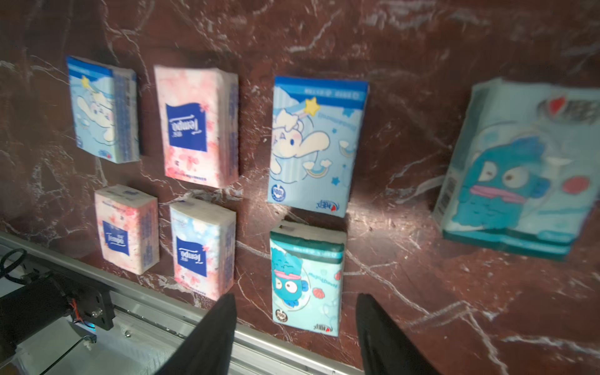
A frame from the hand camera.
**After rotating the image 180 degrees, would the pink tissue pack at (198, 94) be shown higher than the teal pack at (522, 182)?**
no

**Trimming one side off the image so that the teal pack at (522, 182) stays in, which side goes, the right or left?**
left

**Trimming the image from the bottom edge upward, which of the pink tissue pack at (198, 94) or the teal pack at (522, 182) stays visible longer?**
the pink tissue pack

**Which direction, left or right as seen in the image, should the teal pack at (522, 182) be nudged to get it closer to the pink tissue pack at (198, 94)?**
left

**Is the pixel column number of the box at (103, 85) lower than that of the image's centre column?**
yes

